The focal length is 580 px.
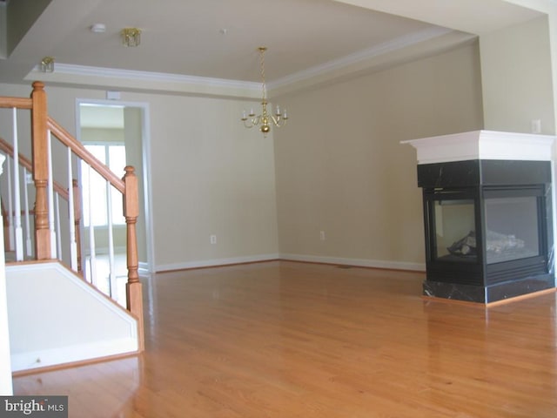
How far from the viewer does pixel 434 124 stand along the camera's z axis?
6.29 m

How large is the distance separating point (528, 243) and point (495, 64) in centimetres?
166

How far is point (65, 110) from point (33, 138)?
408 cm

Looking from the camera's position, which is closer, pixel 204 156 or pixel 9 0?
pixel 9 0

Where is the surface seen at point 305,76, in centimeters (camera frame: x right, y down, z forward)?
(34, -172, 750)

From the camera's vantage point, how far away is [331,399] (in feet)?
8.30

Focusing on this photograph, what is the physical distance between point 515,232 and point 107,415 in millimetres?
3626

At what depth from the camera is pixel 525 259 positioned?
478 cm

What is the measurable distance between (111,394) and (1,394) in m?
1.02

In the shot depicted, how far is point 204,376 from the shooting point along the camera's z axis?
296 cm

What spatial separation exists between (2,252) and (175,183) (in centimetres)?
609

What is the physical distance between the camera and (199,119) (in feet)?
26.4

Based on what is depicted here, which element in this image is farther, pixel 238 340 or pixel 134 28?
pixel 134 28

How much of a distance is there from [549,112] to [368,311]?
2.32 meters

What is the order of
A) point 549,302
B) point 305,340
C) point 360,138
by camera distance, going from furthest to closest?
point 360,138
point 549,302
point 305,340

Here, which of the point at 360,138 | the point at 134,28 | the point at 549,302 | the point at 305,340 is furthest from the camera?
the point at 360,138

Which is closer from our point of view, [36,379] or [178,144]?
[36,379]

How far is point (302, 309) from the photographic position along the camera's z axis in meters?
4.64

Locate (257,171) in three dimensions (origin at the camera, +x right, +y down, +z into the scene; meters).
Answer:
(-0.31, -0.55, 8.55)

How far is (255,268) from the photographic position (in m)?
7.59

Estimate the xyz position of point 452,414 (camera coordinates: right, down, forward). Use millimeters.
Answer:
(683, 806, 2281)

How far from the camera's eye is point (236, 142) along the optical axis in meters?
8.38

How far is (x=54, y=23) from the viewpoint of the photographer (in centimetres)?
459
